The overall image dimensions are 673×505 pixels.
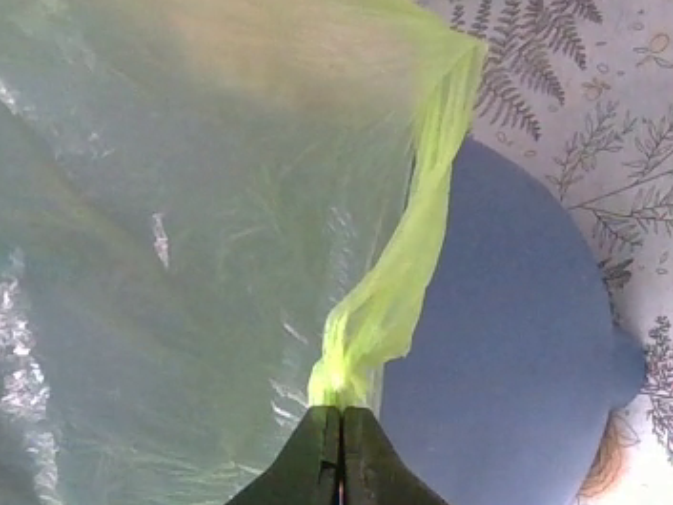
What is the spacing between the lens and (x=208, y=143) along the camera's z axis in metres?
0.18

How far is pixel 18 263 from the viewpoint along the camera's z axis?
0.16 meters

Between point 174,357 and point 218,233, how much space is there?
3.1cm

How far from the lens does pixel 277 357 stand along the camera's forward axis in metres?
0.17

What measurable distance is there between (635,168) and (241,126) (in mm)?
202

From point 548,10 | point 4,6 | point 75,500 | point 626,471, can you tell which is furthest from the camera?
point 548,10

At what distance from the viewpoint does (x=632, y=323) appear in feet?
1.00

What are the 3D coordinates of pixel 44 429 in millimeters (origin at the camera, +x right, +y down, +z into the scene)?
(-61, 37, 152)

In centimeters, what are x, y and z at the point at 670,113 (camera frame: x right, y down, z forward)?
(13.7, -5.7, 30.9)

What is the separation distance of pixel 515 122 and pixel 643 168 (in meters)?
0.08

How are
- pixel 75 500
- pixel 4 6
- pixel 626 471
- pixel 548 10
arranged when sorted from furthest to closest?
1. pixel 548 10
2. pixel 626 471
3. pixel 4 6
4. pixel 75 500

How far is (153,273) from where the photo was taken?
0.547 feet

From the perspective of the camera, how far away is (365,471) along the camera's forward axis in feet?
0.33

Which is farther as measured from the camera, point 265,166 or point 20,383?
point 265,166

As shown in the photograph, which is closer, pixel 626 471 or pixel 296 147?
pixel 296 147

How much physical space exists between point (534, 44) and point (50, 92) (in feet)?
0.87

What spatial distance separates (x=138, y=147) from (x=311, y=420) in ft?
0.27

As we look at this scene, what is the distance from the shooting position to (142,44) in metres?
0.18

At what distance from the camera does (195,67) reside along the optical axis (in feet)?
0.60

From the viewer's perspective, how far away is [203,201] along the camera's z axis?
0.17 metres

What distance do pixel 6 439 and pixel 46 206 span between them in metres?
0.05

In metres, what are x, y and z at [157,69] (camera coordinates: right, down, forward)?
(-0.042, -0.043, 0.180)
